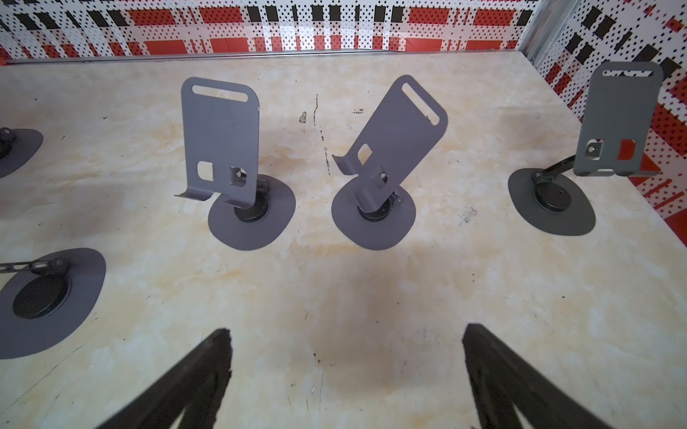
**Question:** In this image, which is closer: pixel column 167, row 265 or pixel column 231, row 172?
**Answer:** pixel column 231, row 172

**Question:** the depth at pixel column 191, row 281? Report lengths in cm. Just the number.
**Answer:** 21.0

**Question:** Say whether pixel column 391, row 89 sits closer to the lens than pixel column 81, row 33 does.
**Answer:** Yes

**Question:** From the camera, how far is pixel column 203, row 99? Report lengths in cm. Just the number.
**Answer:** 17.1

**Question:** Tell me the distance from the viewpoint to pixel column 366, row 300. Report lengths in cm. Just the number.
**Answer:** 20.4

